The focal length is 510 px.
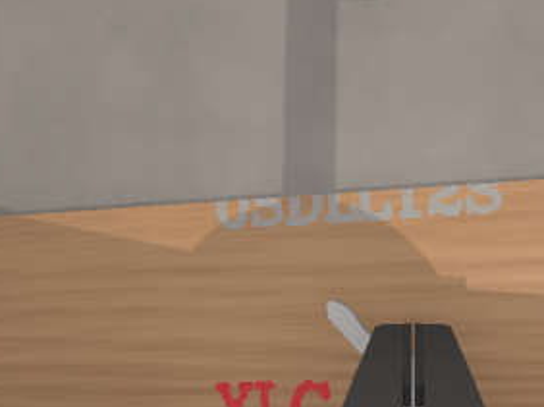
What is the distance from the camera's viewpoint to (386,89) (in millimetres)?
144

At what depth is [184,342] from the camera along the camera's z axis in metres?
0.165

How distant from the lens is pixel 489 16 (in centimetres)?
13.3

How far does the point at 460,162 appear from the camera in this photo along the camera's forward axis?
0.137 m

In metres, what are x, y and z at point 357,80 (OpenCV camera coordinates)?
(0.026, -0.037, 0.148)

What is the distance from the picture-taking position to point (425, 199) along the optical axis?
0.138 meters

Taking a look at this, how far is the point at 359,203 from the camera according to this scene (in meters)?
0.145

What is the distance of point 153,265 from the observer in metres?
0.168

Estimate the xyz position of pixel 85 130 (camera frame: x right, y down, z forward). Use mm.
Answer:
(-55, -25, 180)

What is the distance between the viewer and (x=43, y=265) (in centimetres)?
18.2

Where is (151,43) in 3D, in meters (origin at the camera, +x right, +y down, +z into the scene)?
(-0.036, -0.052, 0.172)

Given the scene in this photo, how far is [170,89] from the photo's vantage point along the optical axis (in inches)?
6.67
